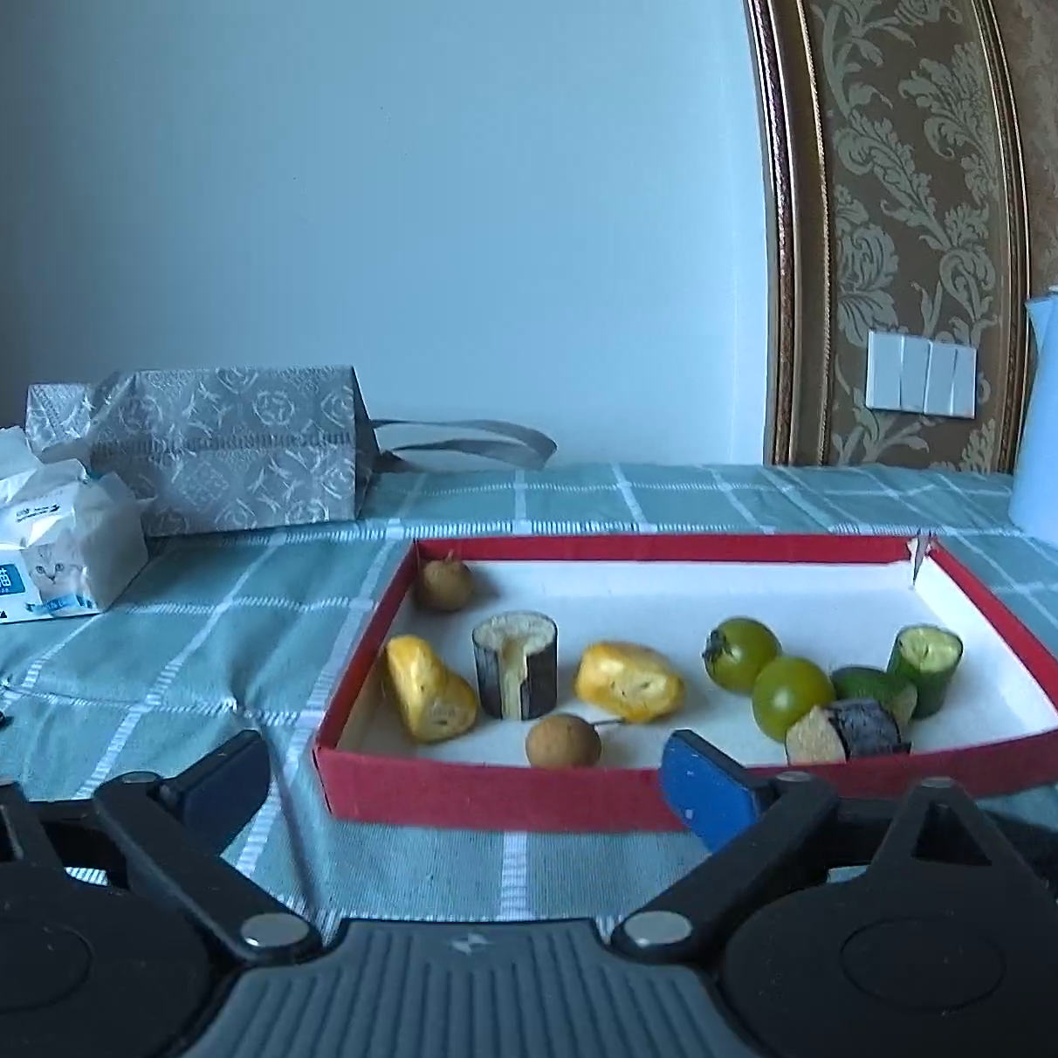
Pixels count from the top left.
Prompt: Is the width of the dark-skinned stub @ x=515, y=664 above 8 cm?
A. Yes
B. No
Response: B

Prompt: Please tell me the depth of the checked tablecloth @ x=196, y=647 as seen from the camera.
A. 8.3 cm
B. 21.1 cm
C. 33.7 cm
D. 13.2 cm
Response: C

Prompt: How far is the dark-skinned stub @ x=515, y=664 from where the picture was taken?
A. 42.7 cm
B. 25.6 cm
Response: B

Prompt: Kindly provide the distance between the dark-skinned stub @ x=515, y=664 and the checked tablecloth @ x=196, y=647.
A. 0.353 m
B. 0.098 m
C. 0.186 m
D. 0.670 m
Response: C

